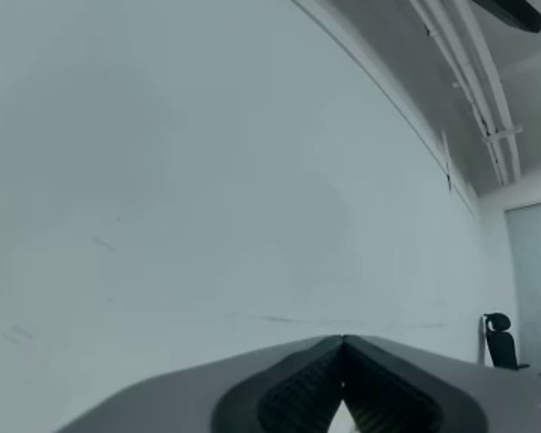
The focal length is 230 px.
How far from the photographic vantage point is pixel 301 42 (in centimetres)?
52.9

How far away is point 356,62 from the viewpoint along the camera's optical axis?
27.32 inches

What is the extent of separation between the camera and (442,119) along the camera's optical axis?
4.407 ft

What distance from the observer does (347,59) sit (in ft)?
2.15

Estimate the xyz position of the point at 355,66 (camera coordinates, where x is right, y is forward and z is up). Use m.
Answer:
(0.267, 0.682, 0.534)

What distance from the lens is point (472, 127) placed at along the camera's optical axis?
5.416ft

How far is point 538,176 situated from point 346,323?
8.540 ft

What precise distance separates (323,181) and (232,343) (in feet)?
1.12

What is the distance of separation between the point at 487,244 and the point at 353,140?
2126 mm

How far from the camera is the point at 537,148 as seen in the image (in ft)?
4.06

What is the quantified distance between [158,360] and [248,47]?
21.52 inches

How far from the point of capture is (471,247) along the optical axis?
1170mm

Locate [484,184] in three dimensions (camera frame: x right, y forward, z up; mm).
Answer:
(2178, 1676, 381)

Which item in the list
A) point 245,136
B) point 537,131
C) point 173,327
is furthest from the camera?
point 537,131

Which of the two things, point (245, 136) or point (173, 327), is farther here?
point (245, 136)

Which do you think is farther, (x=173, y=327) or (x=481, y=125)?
(x=481, y=125)

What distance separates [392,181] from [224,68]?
0.56 meters

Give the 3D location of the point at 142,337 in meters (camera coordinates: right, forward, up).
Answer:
(-0.155, 0.242, -0.134)

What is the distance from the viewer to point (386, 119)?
73.0 cm

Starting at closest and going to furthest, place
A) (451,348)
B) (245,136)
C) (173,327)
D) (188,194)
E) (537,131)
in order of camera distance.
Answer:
(173,327)
(188,194)
(245,136)
(451,348)
(537,131)

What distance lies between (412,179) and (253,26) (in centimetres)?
71.8

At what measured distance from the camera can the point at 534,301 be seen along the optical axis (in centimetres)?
106.0

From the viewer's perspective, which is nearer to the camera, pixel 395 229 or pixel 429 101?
pixel 395 229
